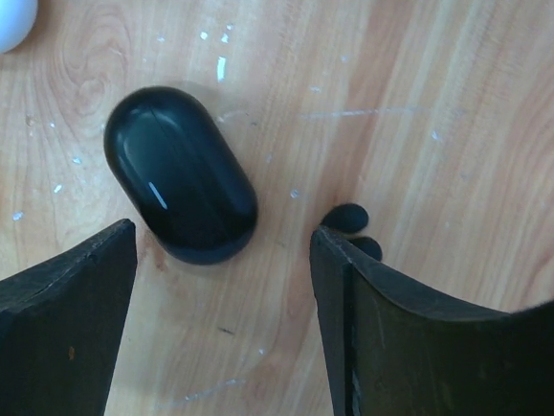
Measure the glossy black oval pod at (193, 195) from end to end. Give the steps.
True span ≈ 6.4 cm
Opposite edges: (130, 94), (231, 255)
Apparent span = √((231 − 130)² + (255 − 94)²) = 190 px
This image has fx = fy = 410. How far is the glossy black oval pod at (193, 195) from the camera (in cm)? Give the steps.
Distance = focal length × true span / apparent span = 410 × 6.4 / 190 = 13.8 cm
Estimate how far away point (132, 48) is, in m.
0.150
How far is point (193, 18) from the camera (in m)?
0.148
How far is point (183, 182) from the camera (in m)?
0.133
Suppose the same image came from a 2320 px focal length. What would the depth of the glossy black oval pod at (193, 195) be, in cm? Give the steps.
Distance = focal length × true span / apparent span = 2320 × 6.4 / 190 = 78.1 cm
